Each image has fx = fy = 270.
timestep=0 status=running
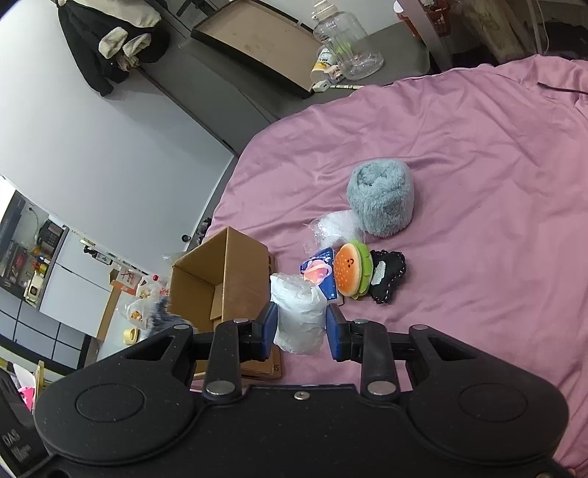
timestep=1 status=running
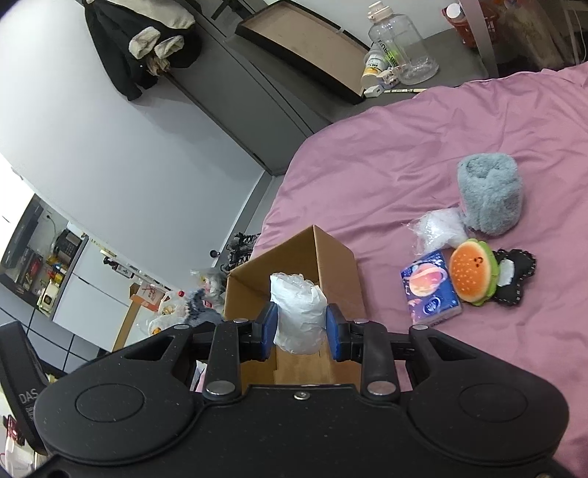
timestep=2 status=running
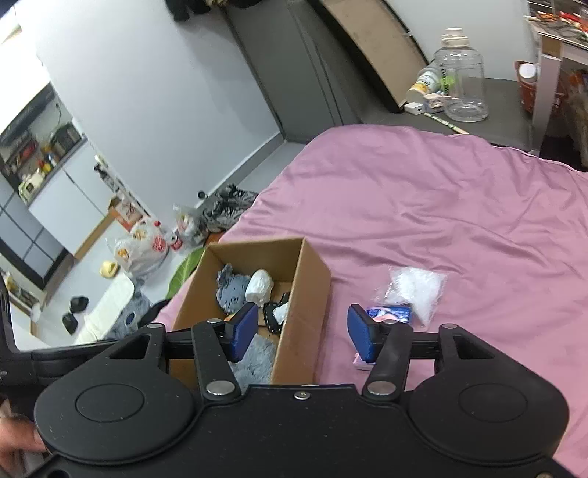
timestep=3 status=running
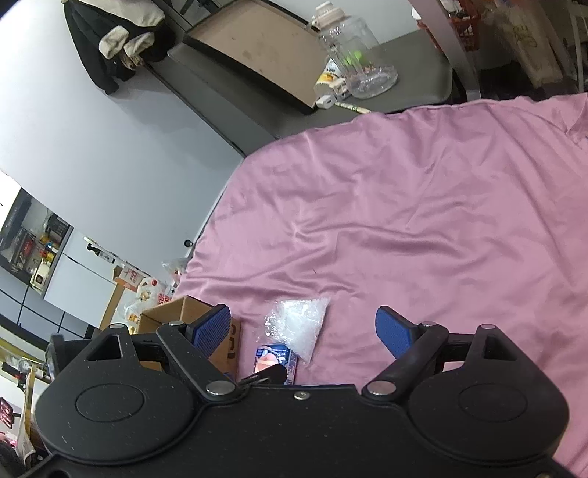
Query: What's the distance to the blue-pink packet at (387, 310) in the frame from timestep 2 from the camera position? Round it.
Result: roughly 11 in
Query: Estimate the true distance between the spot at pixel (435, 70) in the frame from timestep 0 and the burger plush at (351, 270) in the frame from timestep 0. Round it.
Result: roughly 22 in
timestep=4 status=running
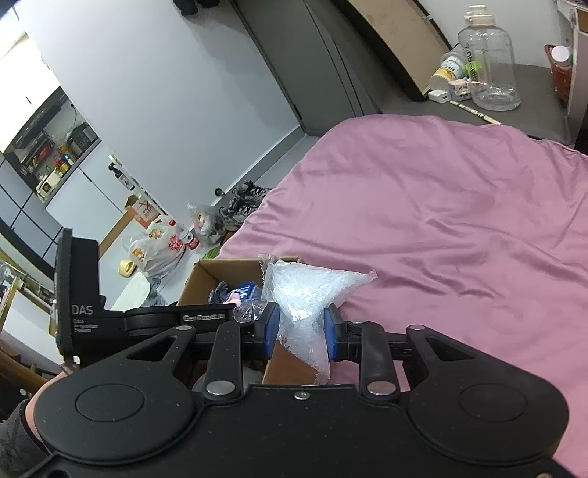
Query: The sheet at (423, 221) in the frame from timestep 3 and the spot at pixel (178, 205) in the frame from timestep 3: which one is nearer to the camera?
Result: the sheet at (423, 221) in the frame from timestep 3
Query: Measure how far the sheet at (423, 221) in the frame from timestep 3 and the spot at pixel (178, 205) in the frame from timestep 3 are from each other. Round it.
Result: roughly 55 in
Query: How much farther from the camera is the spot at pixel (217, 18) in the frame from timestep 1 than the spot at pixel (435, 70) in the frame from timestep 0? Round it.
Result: 13 in
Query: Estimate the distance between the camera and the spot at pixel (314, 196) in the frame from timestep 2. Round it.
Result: roughly 19 in
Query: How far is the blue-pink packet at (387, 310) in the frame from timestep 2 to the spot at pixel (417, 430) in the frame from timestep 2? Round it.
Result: roughly 10 in
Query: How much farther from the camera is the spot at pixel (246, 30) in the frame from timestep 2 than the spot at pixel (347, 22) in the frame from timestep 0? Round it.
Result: 24 in
